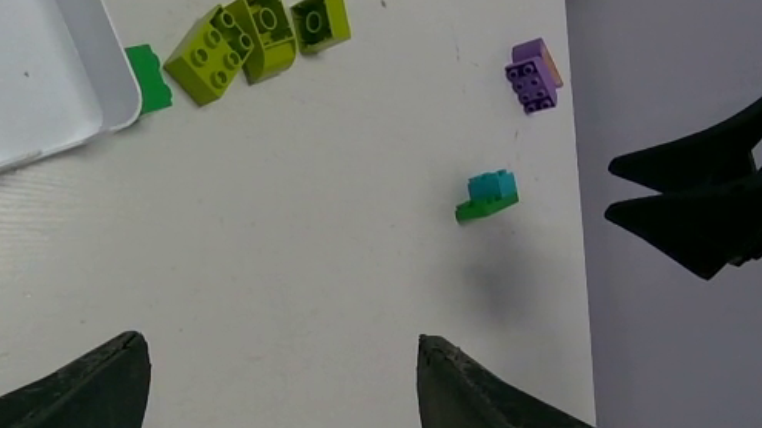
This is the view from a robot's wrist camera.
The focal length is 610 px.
Trimming a strip off just one side edge, which side, right or left, would you crop to cut out the green brick @ (202, 65) but keep the green lego @ (319, 16)? left
For a narrow frame that holds only half the photo, left or right, which half should go in so the green brick @ (202, 65) is excluded? right
